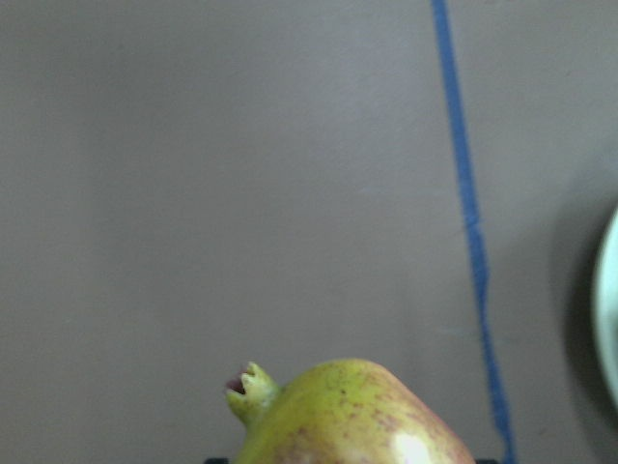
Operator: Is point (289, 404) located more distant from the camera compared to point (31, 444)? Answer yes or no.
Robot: No.
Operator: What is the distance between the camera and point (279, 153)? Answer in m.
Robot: 0.286 meters.
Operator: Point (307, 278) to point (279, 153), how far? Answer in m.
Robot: 0.082 meters.
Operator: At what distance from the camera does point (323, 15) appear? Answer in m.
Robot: 0.303 meters.
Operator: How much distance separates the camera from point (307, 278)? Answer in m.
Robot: 0.271 meters.
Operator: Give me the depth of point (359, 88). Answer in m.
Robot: 0.294 meters.
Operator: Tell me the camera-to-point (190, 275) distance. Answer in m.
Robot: 0.272 meters.
